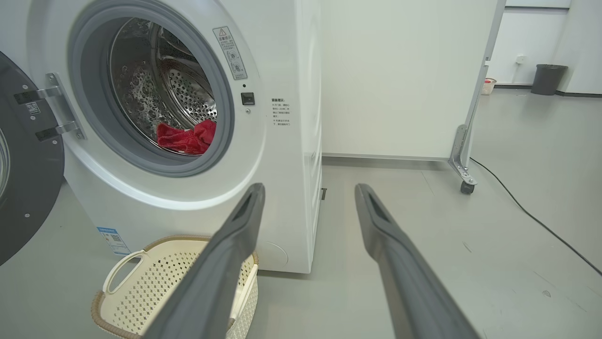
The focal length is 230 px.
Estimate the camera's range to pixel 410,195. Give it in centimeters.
Roughly 87.3 centimeters.

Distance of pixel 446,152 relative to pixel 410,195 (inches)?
10.6 inches or so.

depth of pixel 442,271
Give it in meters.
The depth is 0.577 meters.

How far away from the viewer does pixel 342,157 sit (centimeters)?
That's 115.9 centimeters.

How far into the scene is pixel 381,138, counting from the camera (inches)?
I'd estimate 38.5 inches.

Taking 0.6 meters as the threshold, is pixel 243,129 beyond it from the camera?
nope

